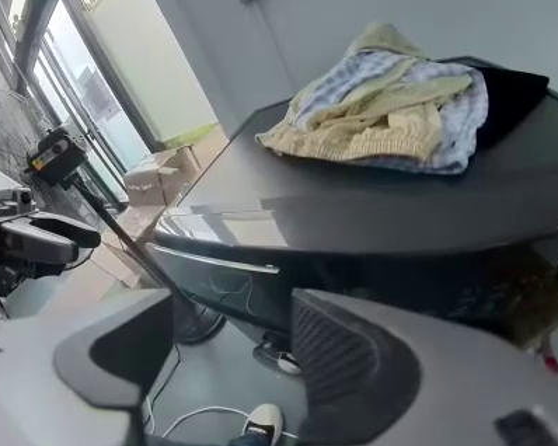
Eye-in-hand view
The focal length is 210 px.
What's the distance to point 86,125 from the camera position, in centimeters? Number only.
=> 151.3
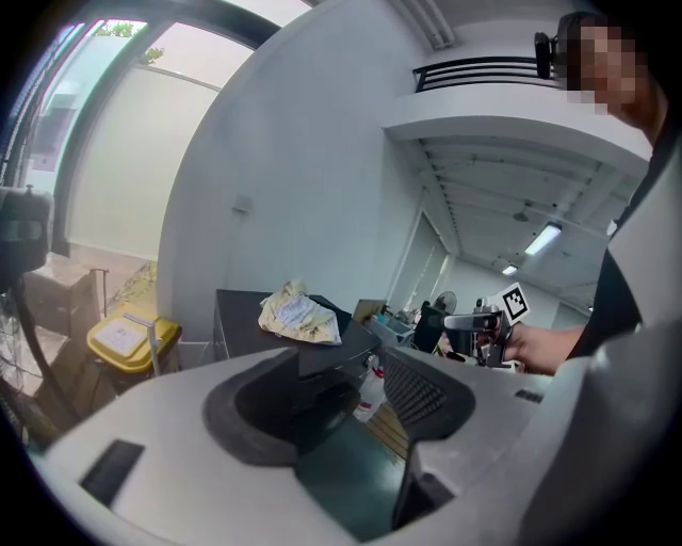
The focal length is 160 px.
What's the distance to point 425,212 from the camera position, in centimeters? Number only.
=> 259.8
